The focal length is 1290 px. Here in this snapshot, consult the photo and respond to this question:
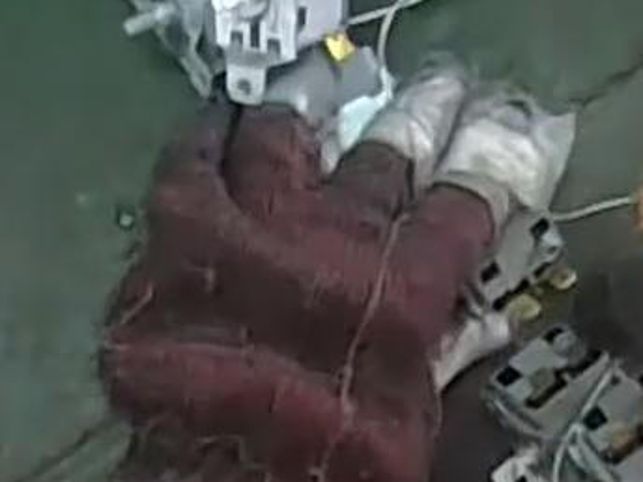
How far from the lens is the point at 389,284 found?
335 mm

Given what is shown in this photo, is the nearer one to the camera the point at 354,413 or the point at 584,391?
the point at 354,413

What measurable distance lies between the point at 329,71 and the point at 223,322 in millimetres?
97

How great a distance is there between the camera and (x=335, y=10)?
381 mm

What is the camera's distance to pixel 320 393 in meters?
0.33

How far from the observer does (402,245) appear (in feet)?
1.12

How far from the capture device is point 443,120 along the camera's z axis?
38.0 centimetres

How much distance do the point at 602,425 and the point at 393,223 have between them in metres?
0.09

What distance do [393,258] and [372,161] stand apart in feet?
0.11

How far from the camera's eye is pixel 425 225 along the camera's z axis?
347 millimetres

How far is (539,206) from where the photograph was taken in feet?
1.24

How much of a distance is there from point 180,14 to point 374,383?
0.473 ft

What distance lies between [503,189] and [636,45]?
91mm

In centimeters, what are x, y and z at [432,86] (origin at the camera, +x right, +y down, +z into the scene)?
(3.3, -4.6, 39.1)

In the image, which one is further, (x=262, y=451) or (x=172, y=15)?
(x=172, y=15)

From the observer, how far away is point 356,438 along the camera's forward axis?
0.33 meters

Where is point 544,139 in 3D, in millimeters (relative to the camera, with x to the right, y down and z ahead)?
(66, -30, 383)

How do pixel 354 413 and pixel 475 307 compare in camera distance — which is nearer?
pixel 354 413

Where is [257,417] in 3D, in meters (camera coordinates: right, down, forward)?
(-0.016, 0.044, 0.323)

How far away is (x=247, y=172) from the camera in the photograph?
1.174ft

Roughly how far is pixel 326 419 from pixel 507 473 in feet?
0.30
